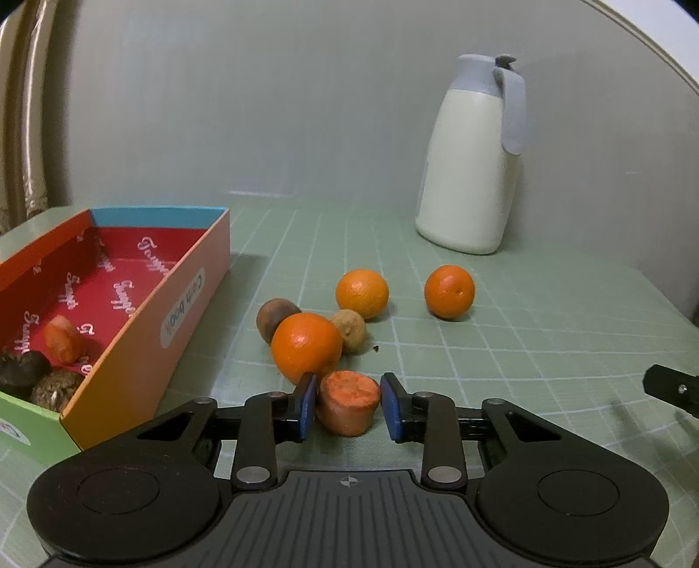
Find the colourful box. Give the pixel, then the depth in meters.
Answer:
(192, 297), 0.202 meters

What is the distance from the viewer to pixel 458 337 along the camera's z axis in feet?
0.799

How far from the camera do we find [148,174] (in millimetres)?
481

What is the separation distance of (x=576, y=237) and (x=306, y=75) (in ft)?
1.826

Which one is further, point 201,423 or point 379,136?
point 379,136

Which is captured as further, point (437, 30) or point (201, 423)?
point (437, 30)

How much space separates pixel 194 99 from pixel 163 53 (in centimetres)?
12.4

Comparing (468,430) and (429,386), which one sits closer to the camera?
(468,430)

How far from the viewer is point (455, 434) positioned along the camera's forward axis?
0.254 feet

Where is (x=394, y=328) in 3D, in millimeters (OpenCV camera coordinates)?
(35, 20, 246)

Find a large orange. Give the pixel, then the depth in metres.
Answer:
(306, 348), 0.166 metres

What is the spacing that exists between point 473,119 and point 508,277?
0.640ft

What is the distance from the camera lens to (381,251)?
1.225 ft

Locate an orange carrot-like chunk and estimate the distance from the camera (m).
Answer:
(348, 400), 0.137 m

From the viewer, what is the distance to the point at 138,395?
0.127m

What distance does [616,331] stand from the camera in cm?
28.1

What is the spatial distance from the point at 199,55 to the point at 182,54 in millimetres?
35

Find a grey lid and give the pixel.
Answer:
(478, 76)

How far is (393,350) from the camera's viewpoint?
0.731ft

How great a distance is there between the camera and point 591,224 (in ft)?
1.619

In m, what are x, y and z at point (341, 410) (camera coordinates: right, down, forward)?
(-0.003, 0.047, 0.137)
